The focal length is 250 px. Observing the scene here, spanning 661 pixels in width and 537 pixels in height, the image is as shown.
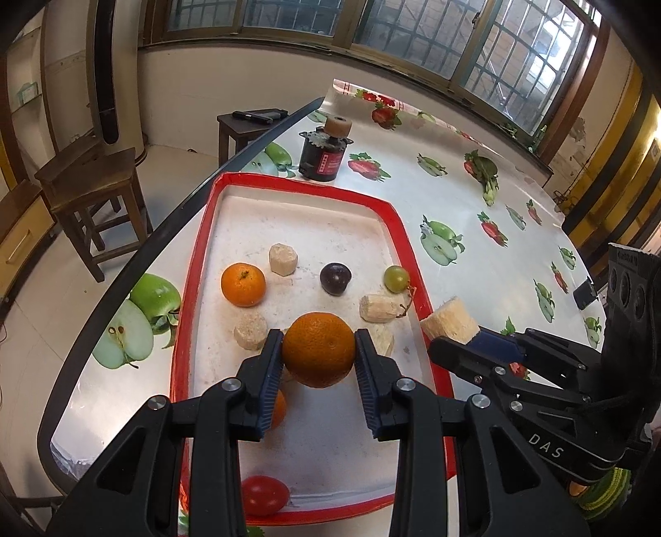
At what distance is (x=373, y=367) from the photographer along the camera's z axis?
0.09 metres

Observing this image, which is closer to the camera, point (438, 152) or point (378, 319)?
point (378, 319)

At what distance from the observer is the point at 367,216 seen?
0.30 meters

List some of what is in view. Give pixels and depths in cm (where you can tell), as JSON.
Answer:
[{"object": "red-rimmed tray", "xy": [204, 264], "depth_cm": 20.7}, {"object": "mandarin", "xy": [242, 285], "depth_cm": 18.0}, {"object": "red tomato", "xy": [264, 495]}, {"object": "green grape", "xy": [396, 279], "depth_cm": 23.8}, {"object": "dark plum", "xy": [335, 279], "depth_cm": 21.6}, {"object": "table", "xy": [474, 264], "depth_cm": 32.0}]

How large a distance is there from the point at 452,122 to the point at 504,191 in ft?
2.60

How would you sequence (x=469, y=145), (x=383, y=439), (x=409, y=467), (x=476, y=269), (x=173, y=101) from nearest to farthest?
(x=409, y=467)
(x=383, y=439)
(x=476, y=269)
(x=469, y=145)
(x=173, y=101)

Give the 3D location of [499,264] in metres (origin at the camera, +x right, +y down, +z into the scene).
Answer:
(0.298, -0.011, 0.341)

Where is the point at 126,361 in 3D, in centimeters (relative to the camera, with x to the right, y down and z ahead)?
(-14.4, 6.9, 14.3)

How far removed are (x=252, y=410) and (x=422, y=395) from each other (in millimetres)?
56

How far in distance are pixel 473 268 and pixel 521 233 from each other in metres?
0.29

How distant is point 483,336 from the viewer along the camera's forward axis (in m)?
0.14

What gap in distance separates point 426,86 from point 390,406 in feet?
4.63

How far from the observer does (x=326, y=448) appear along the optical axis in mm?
152

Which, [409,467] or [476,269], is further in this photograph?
[476,269]

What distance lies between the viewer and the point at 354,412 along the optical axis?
17.3 cm

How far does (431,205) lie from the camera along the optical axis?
381mm

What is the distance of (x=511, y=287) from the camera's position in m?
0.32

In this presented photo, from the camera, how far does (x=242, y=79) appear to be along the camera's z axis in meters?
1.12
